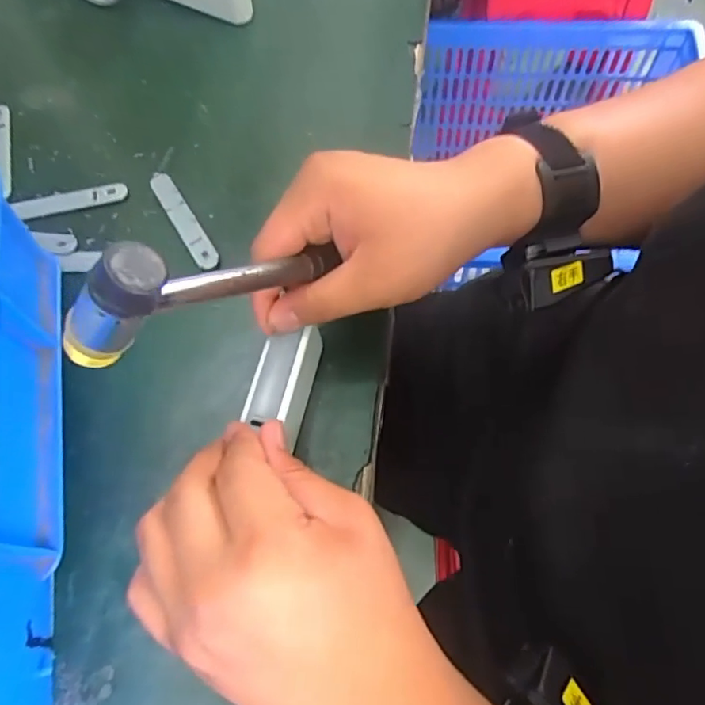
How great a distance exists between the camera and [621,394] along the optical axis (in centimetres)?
27.3

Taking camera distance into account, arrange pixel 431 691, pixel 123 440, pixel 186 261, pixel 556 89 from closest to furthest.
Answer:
pixel 431 691, pixel 123 440, pixel 186 261, pixel 556 89

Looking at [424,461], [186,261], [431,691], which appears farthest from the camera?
[424,461]

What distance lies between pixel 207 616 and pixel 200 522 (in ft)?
0.121

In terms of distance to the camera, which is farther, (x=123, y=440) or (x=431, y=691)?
(x=123, y=440)

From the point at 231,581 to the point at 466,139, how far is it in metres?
1.115

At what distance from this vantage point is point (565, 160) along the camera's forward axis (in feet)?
0.942

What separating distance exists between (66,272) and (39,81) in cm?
19.7

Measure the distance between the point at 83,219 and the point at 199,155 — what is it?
96 millimetres

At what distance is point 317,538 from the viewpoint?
209 millimetres

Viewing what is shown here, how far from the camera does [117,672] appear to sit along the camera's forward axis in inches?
11.08

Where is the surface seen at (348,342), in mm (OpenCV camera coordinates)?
(-3, -6, 340)

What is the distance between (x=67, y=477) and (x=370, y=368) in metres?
0.190

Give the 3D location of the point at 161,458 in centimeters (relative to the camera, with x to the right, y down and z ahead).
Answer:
(-11.5, 6.4, 33.0)

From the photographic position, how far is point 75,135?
0.427 metres

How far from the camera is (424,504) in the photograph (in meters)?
0.527

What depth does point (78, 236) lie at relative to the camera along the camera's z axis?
0.386 meters

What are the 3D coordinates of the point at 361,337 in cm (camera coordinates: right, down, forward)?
(0.6, -0.9, 34.1)

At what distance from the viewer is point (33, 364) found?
1.070 feet

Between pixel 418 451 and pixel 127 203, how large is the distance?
32.3 cm

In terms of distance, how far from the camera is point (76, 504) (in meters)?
0.315

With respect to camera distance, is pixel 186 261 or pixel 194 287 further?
pixel 186 261
